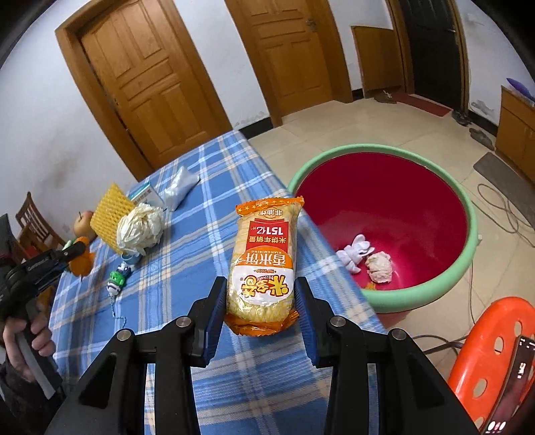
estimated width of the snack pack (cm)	4
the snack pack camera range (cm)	11
